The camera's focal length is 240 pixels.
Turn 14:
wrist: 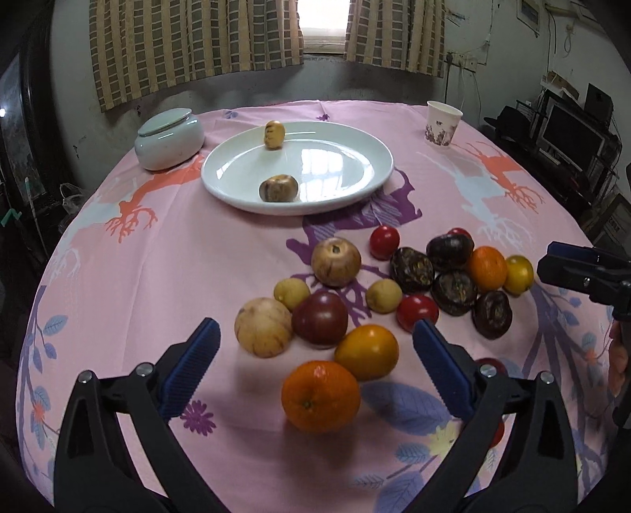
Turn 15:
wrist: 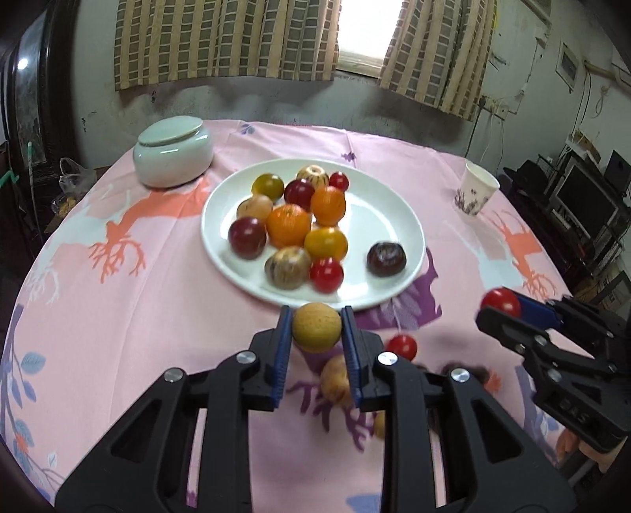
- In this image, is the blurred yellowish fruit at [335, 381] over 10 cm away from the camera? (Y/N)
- Y
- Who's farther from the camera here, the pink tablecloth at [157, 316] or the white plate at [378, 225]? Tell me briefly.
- The white plate sits farther back.
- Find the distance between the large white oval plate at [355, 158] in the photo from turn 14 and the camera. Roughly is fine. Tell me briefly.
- It's 34 cm away.
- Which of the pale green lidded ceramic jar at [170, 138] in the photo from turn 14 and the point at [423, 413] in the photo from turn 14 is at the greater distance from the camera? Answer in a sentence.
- The pale green lidded ceramic jar at [170, 138] in the photo from turn 14, it's more distant.
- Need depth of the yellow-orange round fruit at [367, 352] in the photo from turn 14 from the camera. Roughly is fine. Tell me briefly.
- I'd estimate 14 cm.
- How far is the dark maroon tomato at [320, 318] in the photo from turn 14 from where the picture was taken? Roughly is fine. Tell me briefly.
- About 15 cm from the camera.
